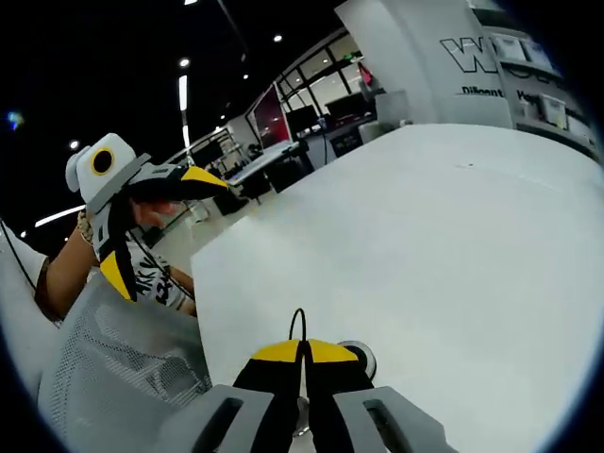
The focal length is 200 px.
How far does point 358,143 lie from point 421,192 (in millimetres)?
2055

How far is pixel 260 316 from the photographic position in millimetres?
230

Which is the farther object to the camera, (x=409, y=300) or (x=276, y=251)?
(x=276, y=251)

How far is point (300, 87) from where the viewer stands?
10.873 ft

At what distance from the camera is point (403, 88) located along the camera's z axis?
4.730 ft

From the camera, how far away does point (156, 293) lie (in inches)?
21.13

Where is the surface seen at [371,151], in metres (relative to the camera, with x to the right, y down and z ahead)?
(0.241, -0.321, 0.637)

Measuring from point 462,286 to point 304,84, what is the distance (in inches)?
176.79

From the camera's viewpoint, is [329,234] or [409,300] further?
[329,234]

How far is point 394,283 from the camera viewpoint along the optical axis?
0.623 feet

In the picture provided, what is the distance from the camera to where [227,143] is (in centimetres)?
482.7

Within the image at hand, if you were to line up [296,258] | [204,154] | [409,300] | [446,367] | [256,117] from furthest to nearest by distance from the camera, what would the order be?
[204,154], [256,117], [296,258], [409,300], [446,367]

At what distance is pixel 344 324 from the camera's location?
17.8 cm

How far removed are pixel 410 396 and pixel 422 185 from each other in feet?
1.121

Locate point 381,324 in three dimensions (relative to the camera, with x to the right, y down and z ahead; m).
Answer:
(0.071, 0.076, 0.161)

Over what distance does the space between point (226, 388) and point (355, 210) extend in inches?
12.99

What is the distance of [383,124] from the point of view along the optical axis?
5.742 ft
